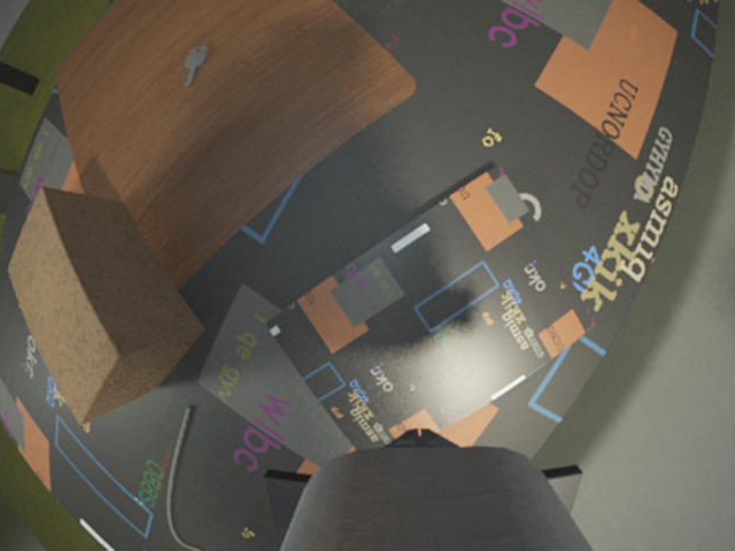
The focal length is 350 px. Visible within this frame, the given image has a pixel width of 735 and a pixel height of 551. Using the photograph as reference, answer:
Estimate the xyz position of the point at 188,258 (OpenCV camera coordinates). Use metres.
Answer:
(-0.140, -0.013, 0.249)

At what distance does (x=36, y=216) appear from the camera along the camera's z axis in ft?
0.55

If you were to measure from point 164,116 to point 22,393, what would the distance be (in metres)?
0.44

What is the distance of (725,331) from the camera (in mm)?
178

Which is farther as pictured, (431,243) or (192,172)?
(192,172)

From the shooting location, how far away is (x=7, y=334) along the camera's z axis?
0.31m

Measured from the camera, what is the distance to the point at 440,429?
8.40 inches

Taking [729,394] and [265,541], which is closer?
[729,394]

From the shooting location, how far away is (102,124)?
26.4 centimetres

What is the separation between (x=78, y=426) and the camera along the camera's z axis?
28.4cm

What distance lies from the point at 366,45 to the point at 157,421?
361 millimetres

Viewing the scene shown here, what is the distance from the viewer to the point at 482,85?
214 mm

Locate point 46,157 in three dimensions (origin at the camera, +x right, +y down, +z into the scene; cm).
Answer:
(-39.3, -13.9, 28.1)

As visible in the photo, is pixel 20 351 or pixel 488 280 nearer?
pixel 488 280

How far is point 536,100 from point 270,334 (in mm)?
256

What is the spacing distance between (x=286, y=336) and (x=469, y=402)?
12.7 centimetres

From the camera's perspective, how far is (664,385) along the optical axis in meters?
0.23

